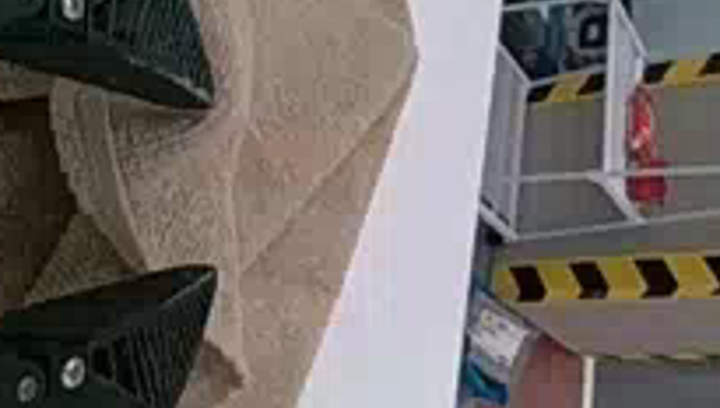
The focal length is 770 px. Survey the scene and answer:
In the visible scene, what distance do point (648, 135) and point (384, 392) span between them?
66.20 inches

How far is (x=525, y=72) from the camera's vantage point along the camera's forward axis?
2495 millimetres

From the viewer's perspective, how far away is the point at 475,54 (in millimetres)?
505

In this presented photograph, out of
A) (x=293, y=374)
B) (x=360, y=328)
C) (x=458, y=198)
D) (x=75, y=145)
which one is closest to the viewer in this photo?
(x=75, y=145)

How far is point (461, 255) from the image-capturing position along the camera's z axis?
1.524ft

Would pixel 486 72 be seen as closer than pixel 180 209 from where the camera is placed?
No

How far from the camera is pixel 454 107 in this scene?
18.72 inches

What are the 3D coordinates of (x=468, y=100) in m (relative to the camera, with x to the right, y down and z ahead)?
(0.072, -0.067, 0.490)

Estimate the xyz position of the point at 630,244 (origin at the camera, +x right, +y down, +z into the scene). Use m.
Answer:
(0.734, 0.110, 1.993)

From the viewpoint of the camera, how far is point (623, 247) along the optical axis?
2.00 m

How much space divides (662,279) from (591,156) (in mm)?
443

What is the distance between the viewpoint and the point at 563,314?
229.6 centimetres

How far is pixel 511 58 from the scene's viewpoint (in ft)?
8.20

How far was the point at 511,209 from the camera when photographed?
2191 mm

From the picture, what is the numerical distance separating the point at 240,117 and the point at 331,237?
0.247 ft

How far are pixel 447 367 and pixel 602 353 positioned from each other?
2405mm

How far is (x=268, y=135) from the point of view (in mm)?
307

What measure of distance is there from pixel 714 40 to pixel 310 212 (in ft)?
6.98

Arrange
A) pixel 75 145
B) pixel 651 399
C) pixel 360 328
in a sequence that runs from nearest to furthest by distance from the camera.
pixel 75 145
pixel 360 328
pixel 651 399

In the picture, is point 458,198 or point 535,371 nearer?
point 458,198

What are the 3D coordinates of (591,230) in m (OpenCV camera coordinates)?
(0.640, 0.073, 2.038)

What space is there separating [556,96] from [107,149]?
2.26 metres
